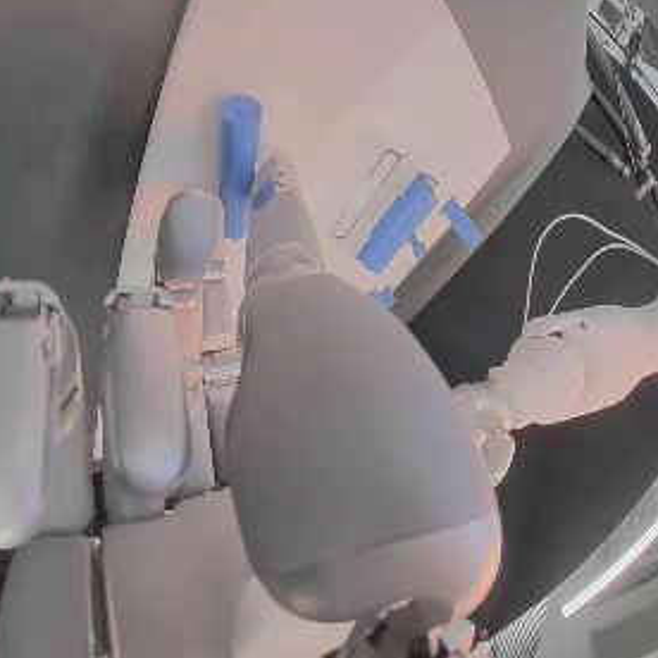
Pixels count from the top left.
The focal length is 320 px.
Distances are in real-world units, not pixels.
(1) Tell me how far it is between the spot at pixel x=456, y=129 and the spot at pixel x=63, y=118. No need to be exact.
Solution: 9 inches
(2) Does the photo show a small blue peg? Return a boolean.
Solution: true
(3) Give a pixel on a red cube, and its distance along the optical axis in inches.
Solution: not in this picture
